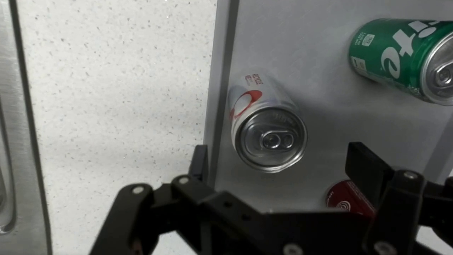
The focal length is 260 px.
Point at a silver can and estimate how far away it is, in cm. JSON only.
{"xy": [263, 97], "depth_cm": 18.7}
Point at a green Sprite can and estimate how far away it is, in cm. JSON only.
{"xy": [396, 53], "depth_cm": 19.4}
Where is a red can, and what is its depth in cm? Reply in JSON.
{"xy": [347, 197], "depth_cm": 30.5}
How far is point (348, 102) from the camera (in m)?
0.290
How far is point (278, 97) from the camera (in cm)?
18.7
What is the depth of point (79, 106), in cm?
27.9
